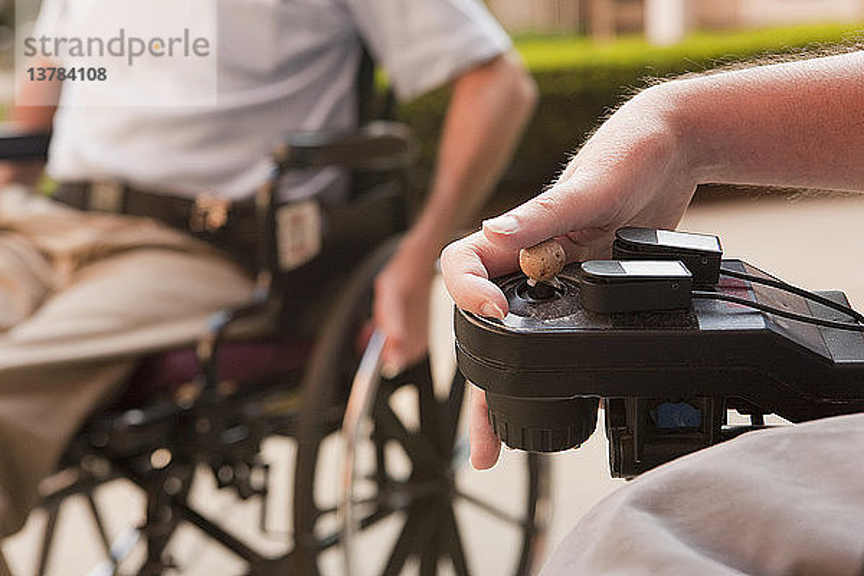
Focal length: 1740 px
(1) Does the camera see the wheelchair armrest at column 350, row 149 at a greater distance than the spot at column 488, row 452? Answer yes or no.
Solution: Yes
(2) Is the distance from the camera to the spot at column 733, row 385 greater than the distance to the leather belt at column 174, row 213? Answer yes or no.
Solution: No
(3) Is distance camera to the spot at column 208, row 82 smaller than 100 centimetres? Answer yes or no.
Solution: No
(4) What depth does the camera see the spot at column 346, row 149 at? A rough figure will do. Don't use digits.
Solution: Two hundred seventeen centimetres
